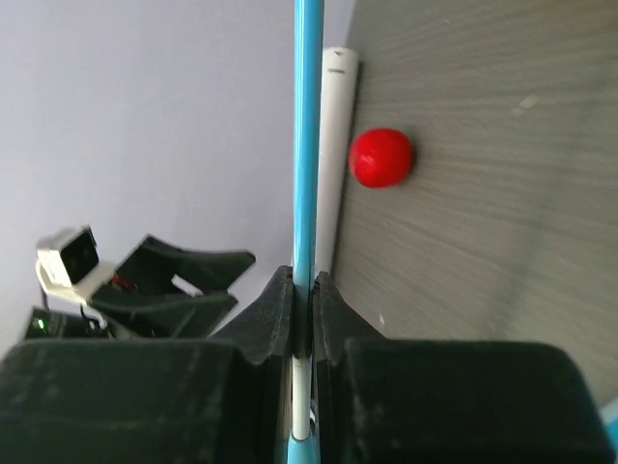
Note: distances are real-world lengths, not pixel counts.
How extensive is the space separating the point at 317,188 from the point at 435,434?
0.263 feet

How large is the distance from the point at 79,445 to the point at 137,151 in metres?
0.739

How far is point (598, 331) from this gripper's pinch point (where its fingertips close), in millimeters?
241

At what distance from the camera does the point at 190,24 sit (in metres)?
0.658

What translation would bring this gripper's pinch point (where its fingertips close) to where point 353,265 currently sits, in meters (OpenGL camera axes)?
(0.067, -0.032, -0.416)

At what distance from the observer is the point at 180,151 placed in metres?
0.712

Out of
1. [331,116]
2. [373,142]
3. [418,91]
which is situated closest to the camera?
[373,142]

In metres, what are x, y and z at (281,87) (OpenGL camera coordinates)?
(-0.057, 0.284, -0.745)

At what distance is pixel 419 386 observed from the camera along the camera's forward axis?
3.2 cm

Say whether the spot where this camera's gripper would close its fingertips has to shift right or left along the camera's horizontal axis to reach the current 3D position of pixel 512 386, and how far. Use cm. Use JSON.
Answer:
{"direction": "right", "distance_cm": 2.0}

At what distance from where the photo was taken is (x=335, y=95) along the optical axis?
0.597 meters

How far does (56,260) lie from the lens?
32.3cm

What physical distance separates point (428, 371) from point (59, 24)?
0.772m

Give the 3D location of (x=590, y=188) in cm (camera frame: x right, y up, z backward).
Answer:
(21.0, 3.2, -28.0)

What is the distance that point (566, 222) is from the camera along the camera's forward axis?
29.3cm

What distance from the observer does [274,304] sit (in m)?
0.103

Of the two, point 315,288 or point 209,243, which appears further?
point 209,243

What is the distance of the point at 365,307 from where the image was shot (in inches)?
20.58

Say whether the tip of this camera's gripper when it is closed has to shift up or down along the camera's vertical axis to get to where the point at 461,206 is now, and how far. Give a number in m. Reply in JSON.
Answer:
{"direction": "up", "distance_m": 0.044}

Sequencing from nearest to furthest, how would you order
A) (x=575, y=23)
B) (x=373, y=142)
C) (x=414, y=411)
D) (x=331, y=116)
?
1. (x=414, y=411)
2. (x=575, y=23)
3. (x=373, y=142)
4. (x=331, y=116)

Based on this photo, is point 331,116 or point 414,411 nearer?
point 414,411

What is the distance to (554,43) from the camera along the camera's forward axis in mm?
321

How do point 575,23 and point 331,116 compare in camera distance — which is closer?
point 575,23

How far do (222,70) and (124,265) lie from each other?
1.534 ft

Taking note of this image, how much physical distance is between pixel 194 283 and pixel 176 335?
0.236ft

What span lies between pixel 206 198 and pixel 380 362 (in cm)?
75.4

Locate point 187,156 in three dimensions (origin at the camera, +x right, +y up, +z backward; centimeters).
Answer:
(-23.4, 14.4, -71.9)
